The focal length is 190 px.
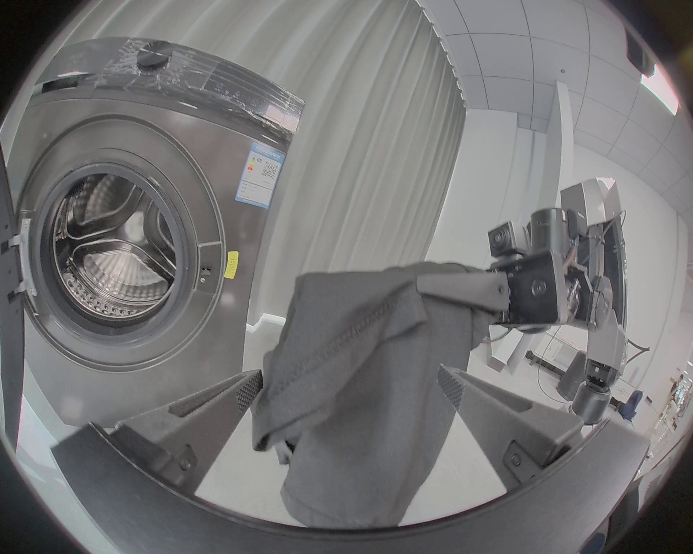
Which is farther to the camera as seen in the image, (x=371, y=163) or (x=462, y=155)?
(x=462, y=155)

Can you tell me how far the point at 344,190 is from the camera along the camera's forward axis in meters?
1.014

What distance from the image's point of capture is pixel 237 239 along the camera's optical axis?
1.049 ft

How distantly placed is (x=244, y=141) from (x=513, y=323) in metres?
0.431

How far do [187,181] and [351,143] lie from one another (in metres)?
0.909

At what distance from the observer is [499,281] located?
0.111 metres

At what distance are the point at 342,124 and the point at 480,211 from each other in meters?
1.923

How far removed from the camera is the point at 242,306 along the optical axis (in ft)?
1.238

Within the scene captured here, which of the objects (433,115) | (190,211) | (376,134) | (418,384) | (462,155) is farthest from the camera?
(462,155)

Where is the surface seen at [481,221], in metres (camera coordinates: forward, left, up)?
(1.867, -1.596, 0.655)

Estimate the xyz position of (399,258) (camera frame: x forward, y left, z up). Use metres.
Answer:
(1.810, -0.523, 0.180)

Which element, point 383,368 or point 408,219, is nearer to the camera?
point 383,368

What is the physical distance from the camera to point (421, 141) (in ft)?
4.232

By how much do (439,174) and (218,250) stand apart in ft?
7.199

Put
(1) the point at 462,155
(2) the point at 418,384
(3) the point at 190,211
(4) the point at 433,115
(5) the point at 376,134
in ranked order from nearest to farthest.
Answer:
1. (2) the point at 418,384
2. (3) the point at 190,211
3. (5) the point at 376,134
4. (4) the point at 433,115
5. (1) the point at 462,155

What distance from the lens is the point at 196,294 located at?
0.988 feet

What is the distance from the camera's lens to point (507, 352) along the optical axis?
113.5 cm

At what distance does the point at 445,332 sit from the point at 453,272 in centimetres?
4.3

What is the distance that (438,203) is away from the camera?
1.999 metres

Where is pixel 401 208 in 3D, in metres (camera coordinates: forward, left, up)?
(1.485, -0.462, 0.574)

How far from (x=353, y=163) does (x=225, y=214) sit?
895 millimetres

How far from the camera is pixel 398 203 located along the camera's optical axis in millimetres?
1422

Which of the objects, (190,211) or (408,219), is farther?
(408,219)
